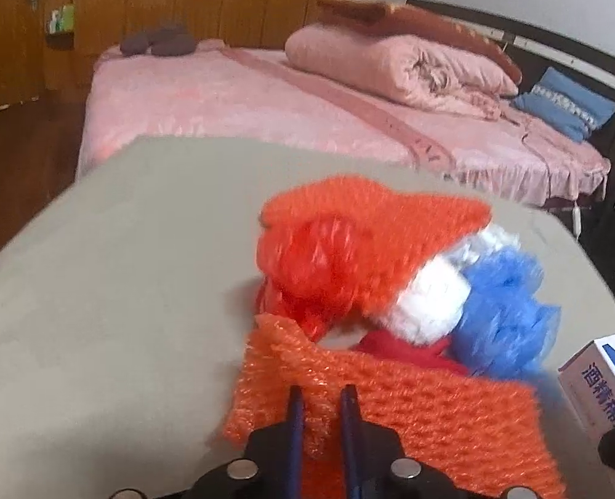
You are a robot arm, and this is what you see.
When you look at this picture and think about how far things are from the camera, which would you say is nearer, the point at (193,342) or the point at (379,492)? Use a full sentence.
Answer:
Between the point at (193,342) and the point at (379,492), the lens is nearest to the point at (379,492).
How far away does the point at (449,37) sit from the point where this was shot? No need to be exact. Use a full sentence.
Answer:
Relative to the camera, the point at (449,37) sits at a depth of 99 cm.
Is the point at (310,368) or the point at (60,72) the nearer one? Use a full sentence.
Answer:
Comparing the point at (310,368) with the point at (60,72), the nearer to the camera is the point at (310,368).
Estimate how far from the lens the point at (389,230) is. No need to be exact. Use a full sentence.
Answer:
From the viewpoint of this photo, the point at (389,230) is 21 cm away.
How much distance separates the camera from the point at (397,418)? No need to be exact. Use a full sentence.
Answer:
Relative to the camera, the point at (397,418) sits at a depth of 12 cm.
I'm wondering how far the point at (193,342) is from the point at (389,230). No need to be exact. Use a full sentence.
Answer:
In the real scene, the point at (389,230) and the point at (193,342) are separated by 12 cm, point to point.
